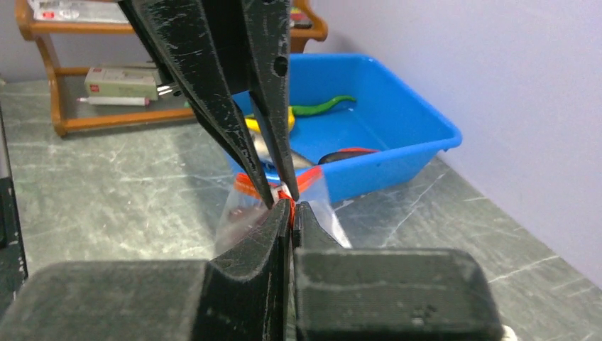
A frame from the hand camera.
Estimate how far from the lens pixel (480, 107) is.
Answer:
roughly 0.589 m
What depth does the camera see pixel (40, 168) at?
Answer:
roughly 0.439 m
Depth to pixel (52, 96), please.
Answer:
roughly 0.493 m
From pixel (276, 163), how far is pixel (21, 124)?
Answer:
roughly 0.548 m
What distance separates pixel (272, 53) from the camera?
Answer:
roughly 0.137 m
